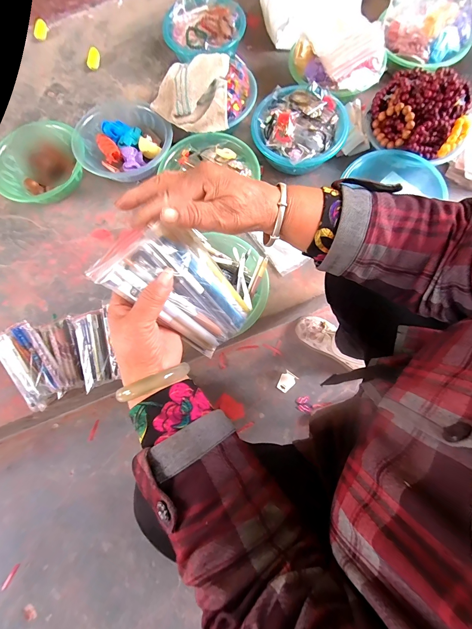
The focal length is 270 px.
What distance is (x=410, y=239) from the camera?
0.883 feet

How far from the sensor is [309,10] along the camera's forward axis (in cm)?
71.1

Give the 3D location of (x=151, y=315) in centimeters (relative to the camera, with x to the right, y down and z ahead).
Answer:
(-7.6, 0.1, 24.9)

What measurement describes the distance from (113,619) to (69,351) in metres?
0.650

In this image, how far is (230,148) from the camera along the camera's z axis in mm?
669

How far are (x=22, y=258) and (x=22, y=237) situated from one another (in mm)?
59

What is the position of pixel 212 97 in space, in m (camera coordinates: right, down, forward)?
(-0.056, -0.520, 0.657)

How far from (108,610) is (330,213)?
98.1 cm

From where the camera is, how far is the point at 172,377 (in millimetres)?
272

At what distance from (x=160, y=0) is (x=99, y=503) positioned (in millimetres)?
1577

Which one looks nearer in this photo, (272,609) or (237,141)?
(272,609)

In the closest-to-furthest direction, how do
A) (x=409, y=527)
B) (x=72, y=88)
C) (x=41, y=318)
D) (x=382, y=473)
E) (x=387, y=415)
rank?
1. (x=409, y=527)
2. (x=382, y=473)
3. (x=387, y=415)
4. (x=41, y=318)
5. (x=72, y=88)

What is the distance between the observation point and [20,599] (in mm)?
663

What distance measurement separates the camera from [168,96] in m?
0.673

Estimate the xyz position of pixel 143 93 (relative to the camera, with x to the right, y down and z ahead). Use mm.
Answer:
(-270, -647, 801)

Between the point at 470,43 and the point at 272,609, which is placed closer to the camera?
the point at 272,609

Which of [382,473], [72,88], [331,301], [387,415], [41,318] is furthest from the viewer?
[72,88]

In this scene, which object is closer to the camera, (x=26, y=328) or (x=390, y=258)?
(x=390, y=258)

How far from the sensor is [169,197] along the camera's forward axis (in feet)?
0.777

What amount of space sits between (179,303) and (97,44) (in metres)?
1.118

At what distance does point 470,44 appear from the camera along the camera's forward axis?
702 millimetres

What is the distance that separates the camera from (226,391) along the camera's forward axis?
784 millimetres

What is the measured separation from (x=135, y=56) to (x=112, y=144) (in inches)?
16.26
